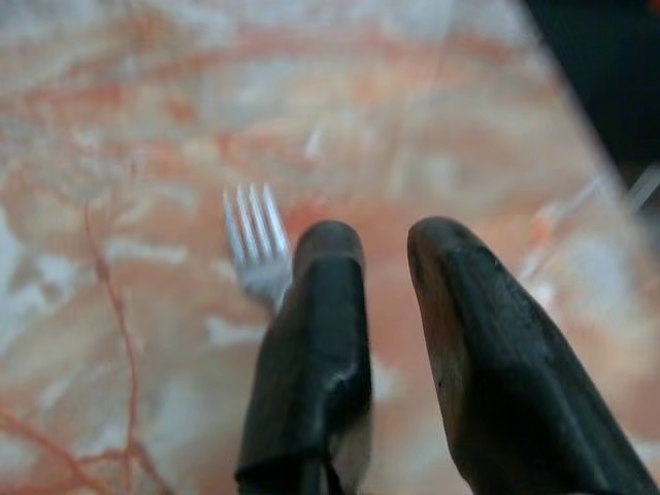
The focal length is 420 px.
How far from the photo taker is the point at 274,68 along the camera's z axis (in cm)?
31.9

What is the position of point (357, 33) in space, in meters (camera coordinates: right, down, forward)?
(0.022, -0.193, 0.376)

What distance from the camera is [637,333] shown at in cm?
16.4

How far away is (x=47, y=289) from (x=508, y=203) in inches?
8.51

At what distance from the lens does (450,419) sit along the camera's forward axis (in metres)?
0.074

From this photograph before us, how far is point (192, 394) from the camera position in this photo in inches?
5.56

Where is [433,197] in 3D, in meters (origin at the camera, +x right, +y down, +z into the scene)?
(0.052, -0.025, 0.217)

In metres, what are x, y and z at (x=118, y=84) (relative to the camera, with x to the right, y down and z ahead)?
(-0.152, -0.115, 0.294)

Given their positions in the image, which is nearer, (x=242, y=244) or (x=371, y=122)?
(x=242, y=244)

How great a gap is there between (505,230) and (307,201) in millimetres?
98

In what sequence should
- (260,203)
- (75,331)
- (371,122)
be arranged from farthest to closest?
(371,122)
(260,203)
(75,331)

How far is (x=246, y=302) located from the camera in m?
0.168

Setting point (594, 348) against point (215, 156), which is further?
point (215, 156)

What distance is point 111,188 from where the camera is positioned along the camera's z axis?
0.214 m

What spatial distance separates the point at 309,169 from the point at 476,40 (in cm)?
24.8

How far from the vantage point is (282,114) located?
0.886 ft

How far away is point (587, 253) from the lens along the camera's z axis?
193 mm

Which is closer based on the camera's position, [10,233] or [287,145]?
[10,233]

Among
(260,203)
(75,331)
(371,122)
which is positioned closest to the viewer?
(75,331)

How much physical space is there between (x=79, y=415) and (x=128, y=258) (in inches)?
2.70

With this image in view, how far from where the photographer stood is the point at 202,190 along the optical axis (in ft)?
0.706

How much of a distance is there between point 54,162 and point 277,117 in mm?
130
